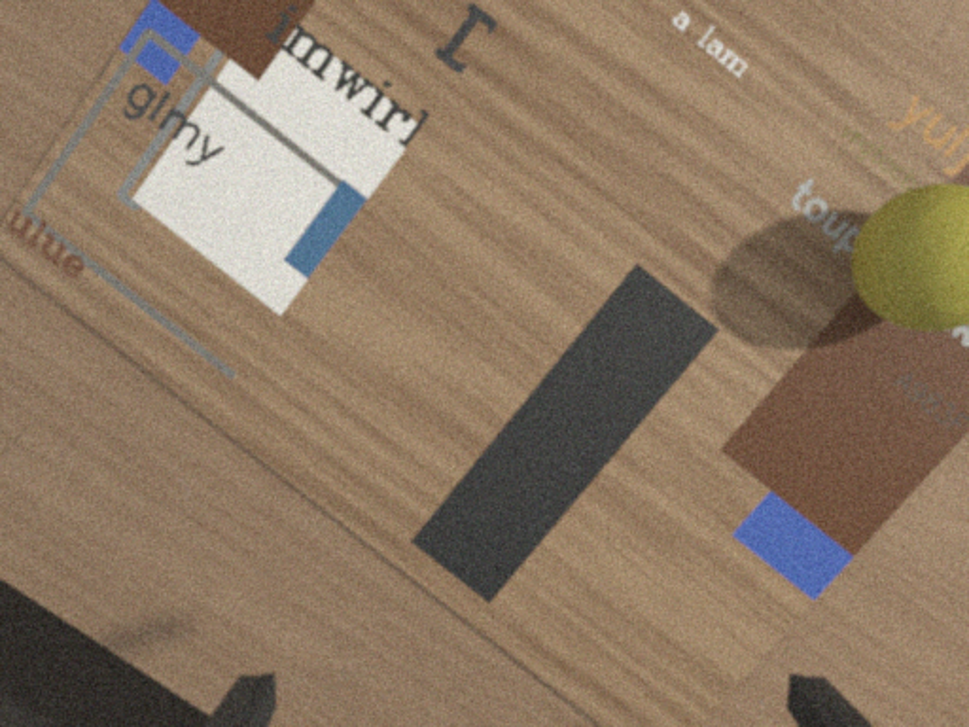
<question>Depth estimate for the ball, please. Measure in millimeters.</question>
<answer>Approx. 190 millimetres</answer>
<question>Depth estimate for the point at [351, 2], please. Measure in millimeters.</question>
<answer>Approx. 227 millimetres</answer>
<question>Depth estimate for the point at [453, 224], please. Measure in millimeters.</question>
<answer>Approx. 233 millimetres</answer>
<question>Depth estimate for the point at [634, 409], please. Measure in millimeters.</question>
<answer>Approx. 236 millimetres</answer>
